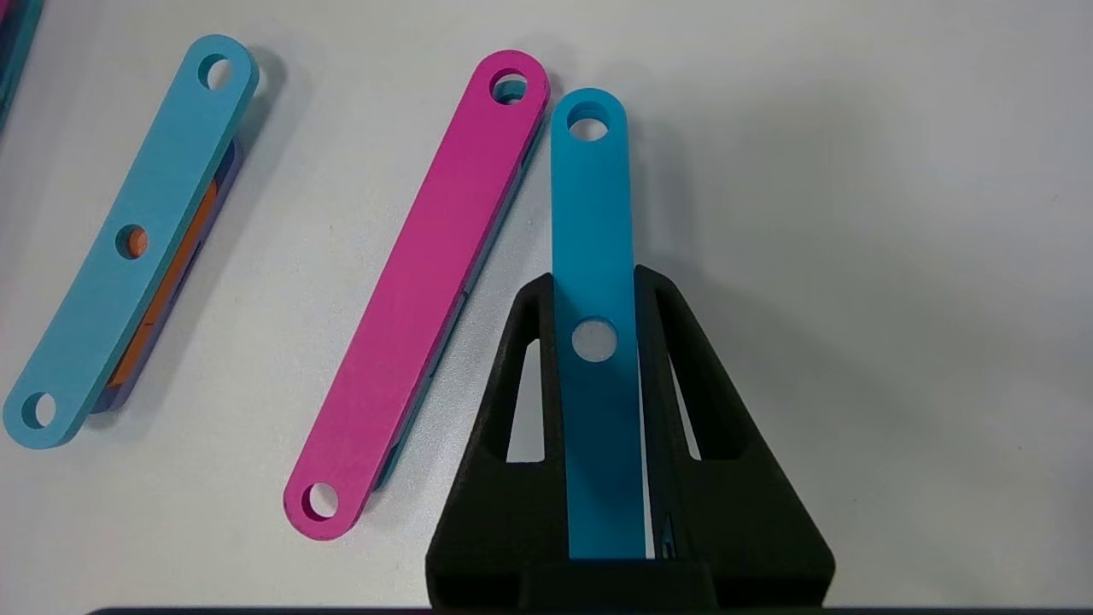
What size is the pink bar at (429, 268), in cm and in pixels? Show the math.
True size: about 13.0 cm
Opposite edges: (310, 536), (526, 54)
Apparent size = sqrt((526 - 310)^2 + (536 - 54)^2) = 528 px
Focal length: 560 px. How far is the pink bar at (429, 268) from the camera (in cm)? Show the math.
Depth = focal length * true size / apparent size = 560 * 13.0 / 528 = 13.8 cm
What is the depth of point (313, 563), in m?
0.15
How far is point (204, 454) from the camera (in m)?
0.15
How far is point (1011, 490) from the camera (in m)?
0.13
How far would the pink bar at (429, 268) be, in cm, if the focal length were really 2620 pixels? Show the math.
Depth = focal length * true size / apparent size = 2620 * 13.0 / 528 = 64.5 cm
